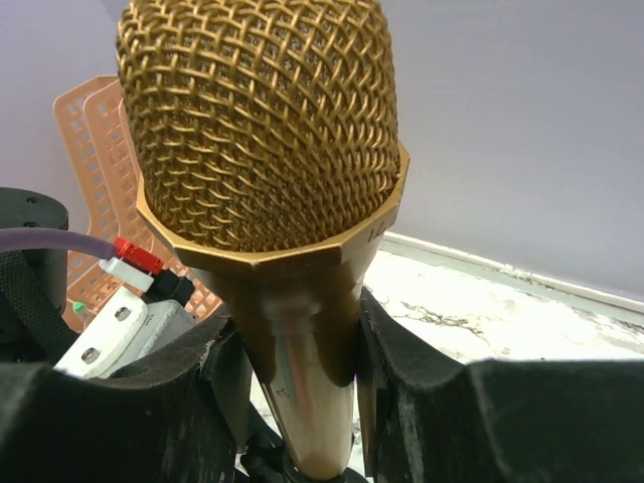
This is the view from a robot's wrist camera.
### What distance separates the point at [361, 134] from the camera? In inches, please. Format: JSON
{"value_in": 2.7}

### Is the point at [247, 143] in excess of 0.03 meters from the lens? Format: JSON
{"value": true}

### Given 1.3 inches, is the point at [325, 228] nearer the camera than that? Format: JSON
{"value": false}

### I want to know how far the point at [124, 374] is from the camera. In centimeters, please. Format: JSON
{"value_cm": 7.2}

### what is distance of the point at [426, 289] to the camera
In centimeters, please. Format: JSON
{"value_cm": 49.8}

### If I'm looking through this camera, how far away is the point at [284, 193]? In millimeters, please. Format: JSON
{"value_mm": 67}

